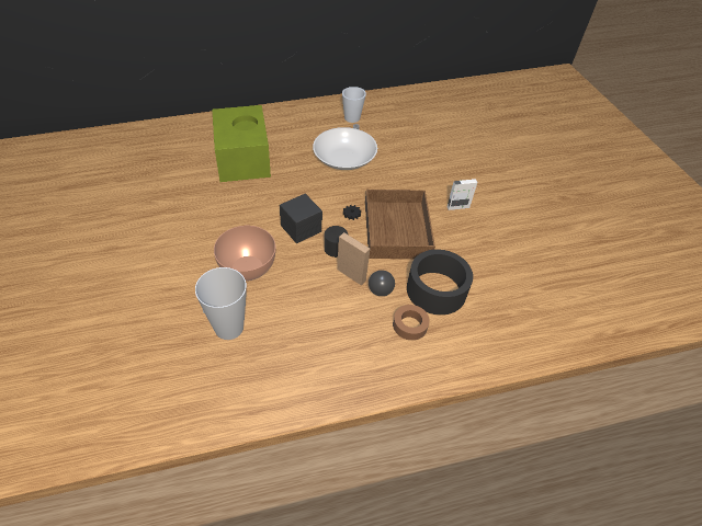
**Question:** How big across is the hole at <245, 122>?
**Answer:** Around 0.050 metres

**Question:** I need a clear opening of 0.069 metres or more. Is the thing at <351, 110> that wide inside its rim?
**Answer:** No

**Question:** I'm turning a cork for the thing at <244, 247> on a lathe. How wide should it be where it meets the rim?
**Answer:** Around 0.098 metres

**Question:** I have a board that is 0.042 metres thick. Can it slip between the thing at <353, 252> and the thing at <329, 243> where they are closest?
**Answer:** No

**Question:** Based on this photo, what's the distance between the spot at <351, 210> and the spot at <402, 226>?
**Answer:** Around 0.097 metres

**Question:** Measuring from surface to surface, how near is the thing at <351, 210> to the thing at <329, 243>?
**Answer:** Around 0.056 metres

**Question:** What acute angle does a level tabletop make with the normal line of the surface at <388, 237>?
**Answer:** Around 90°

